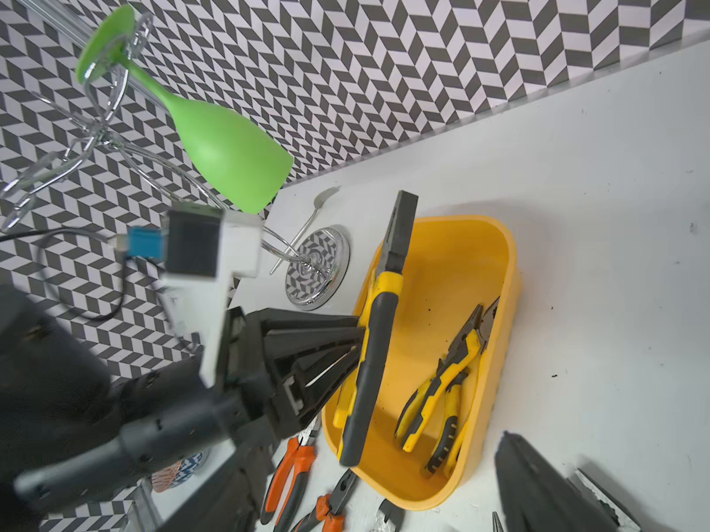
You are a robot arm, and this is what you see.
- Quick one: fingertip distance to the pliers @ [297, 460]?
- 31.5 centimeters
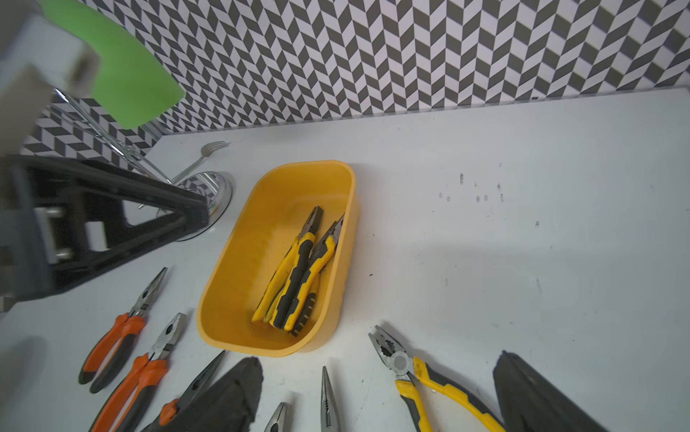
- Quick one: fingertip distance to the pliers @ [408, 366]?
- 18.7 centimeters
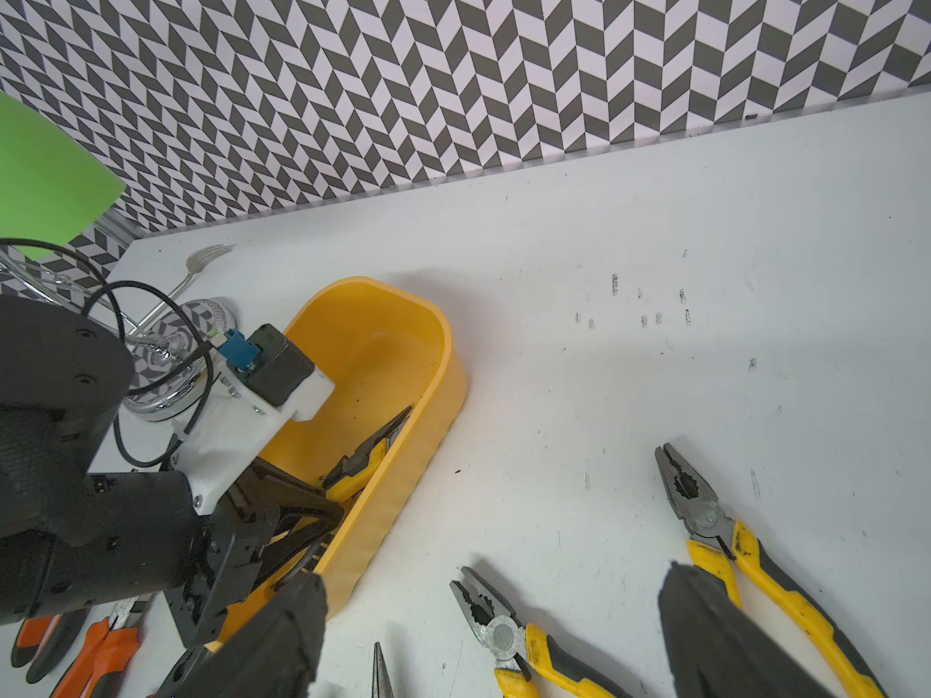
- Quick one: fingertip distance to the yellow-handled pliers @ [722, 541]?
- 20.2 centimeters
